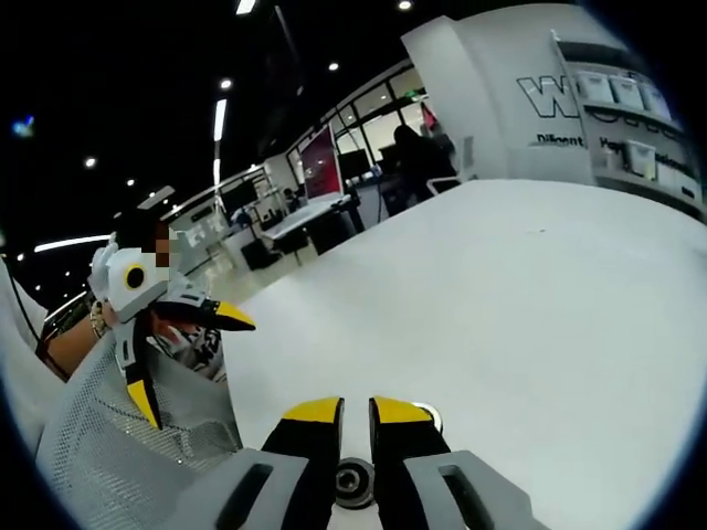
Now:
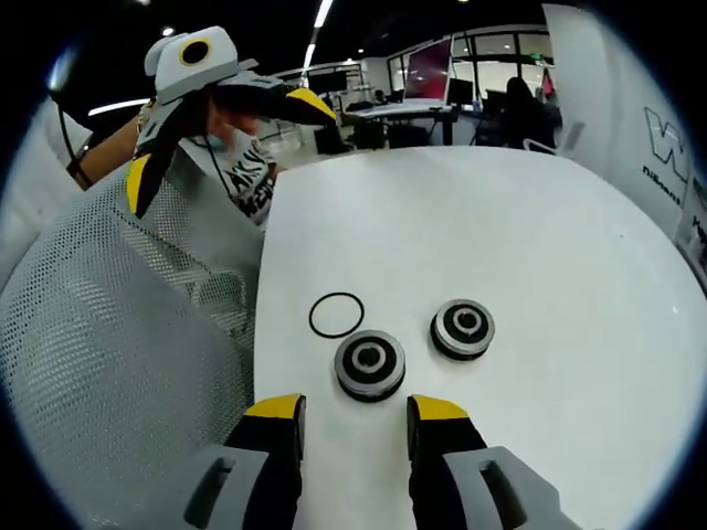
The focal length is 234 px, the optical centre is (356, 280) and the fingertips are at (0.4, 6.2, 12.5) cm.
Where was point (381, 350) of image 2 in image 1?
[354, 473]
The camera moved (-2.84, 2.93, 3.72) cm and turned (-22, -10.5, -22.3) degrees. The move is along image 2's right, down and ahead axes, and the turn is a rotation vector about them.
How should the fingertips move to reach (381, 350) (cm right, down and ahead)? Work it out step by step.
In image 1: (354, 473)
Lens distortion: too large to triangulate
Depth: about 13.2 cm
Right of the camera: about 1.5 cm
Down from the camera: about 4.1 cm
Offset = (right, down, depth) - fingertips = (1.5, 4.1, 13.2) - (0.4, 6.2, 12.5) = (1.1, -2.1, 0.7) cm
Would the fingertips close on that exact spot? no
